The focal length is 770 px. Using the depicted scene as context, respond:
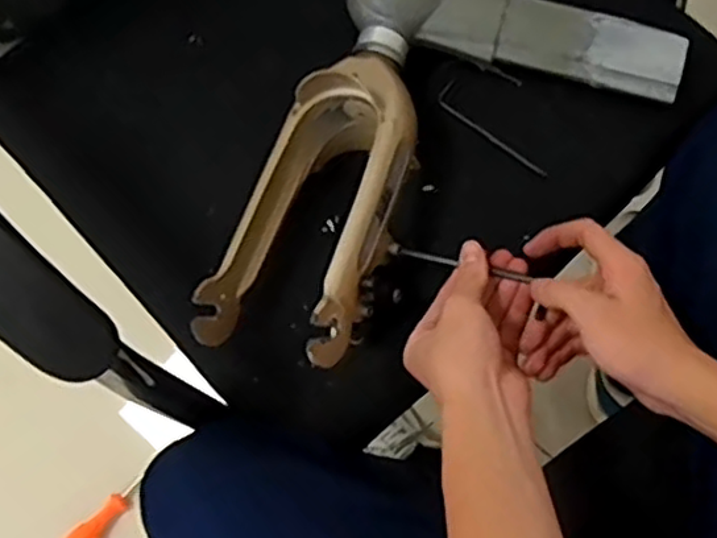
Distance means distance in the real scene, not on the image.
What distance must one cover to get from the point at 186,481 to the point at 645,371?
0.300 metres

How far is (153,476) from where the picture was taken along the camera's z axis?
528 millimetres

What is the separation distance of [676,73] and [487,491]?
0.365 meters

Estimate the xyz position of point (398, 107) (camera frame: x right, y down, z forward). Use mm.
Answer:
(33, -114, 571)

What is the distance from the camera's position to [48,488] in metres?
1.239

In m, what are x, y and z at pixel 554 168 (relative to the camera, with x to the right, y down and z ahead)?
(0.152, -0.077, 0.587)

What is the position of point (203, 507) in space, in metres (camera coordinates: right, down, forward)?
(-0.096, 0.153, 0.503)

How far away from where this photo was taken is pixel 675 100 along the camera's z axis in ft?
1.881

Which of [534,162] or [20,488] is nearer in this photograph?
[534,162]

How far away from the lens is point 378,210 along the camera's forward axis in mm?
547

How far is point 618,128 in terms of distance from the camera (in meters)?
0.574

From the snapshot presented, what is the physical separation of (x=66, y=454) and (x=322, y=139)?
85.4 centimetres

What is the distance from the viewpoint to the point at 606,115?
58.0 cm

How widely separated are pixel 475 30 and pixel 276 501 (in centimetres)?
37.3

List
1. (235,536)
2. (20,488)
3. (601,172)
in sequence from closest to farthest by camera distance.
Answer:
1. (235,536)
2. (601,172)
3. (20,488)

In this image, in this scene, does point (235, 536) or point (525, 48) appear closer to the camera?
point (235, 536)

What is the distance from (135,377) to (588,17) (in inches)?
16.34

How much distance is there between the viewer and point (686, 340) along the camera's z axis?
44.7 cm

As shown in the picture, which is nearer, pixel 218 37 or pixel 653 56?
pixel 653 56

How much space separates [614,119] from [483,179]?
4.32 inches

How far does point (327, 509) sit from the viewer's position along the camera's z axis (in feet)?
1.574

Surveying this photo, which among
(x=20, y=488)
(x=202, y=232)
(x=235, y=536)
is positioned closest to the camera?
(x=235, y=536)

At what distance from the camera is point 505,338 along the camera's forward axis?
20.61 inches
